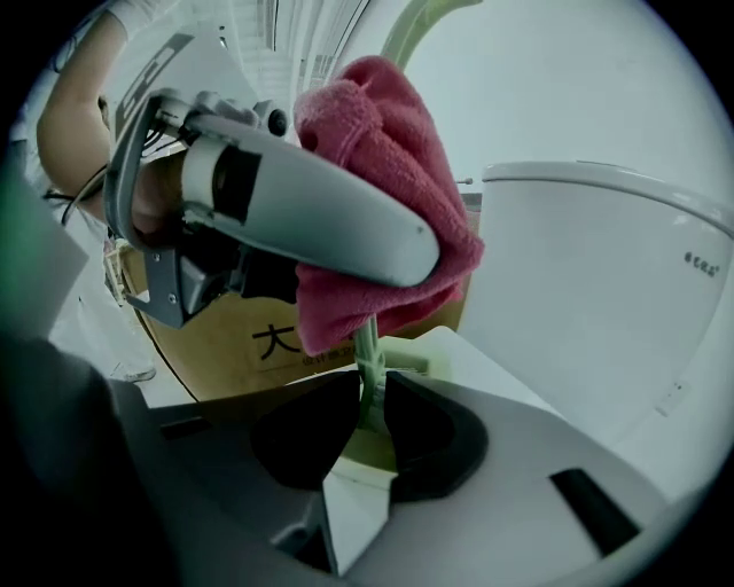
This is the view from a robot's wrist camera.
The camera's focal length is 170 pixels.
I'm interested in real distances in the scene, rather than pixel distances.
Going straight from point <455, 237> to point <455, 227> covers 0.5 centimeters.
distance from point <470, 310> to point <393, 137> is roughly 32.1 centimeters
From point <483, 275> to point <242, 359> it is 46.8 centimeters.
Out of point <483, 275> and point <455, 237>, closest to the camera is point <455, 237>.
Along the camera's viewing axis, point <455, 227> is 6.9 centimeters out.
How much farther point <470, 310> is than point <393, 137> from the camera: 23.8 centimeters.
The camera sees point <272, 382> at a depth of 30.9 centimeters.
From where the picture was taken, point <242, 359> is about 27.4 centimeters away.
